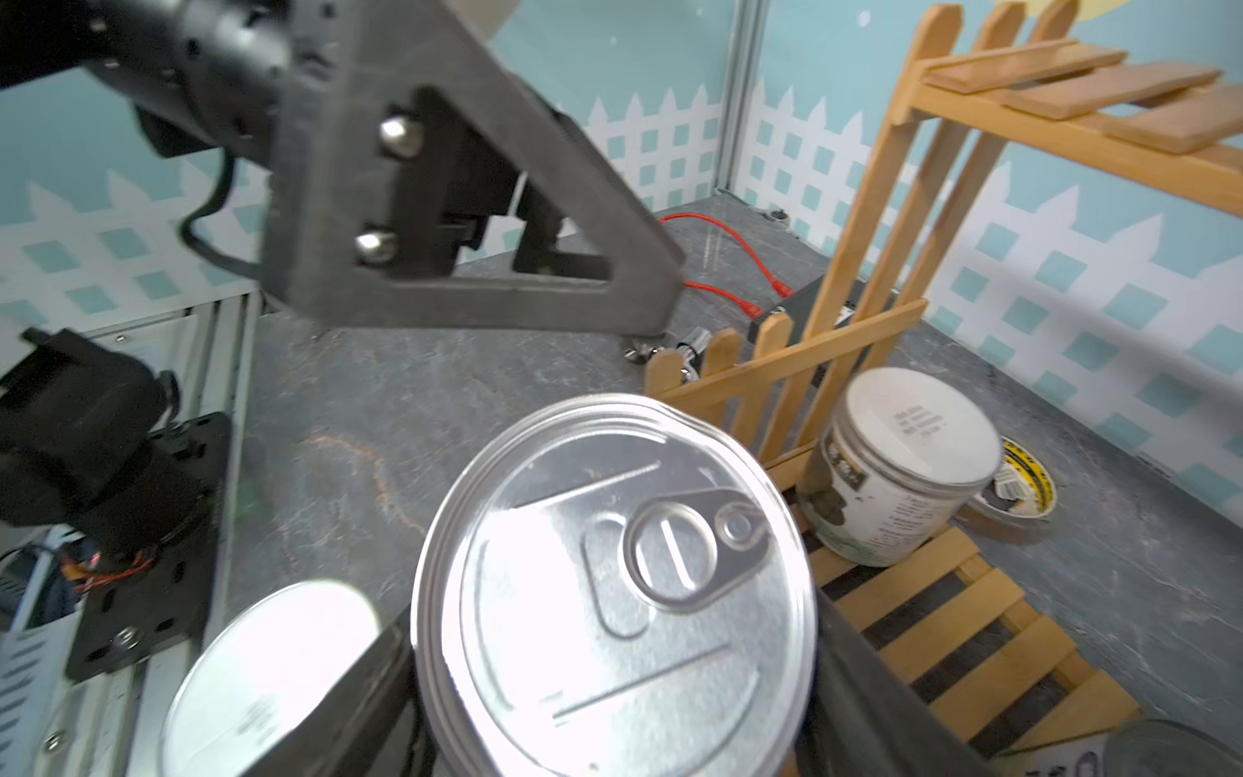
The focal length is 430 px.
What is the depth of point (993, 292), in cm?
48.4
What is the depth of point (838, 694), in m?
0.07
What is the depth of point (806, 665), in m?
0.07
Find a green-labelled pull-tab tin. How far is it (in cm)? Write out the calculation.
Pixel: (615, 586)
Edge pixels: (413, 585), (813, 585)
Span in pixels = 813 - 413 = 400 px
Real span ≈ 7.2 cm
Depth = focal length × real span / span in pixels = 430 × 7.2 / 400 = 7.7 cm
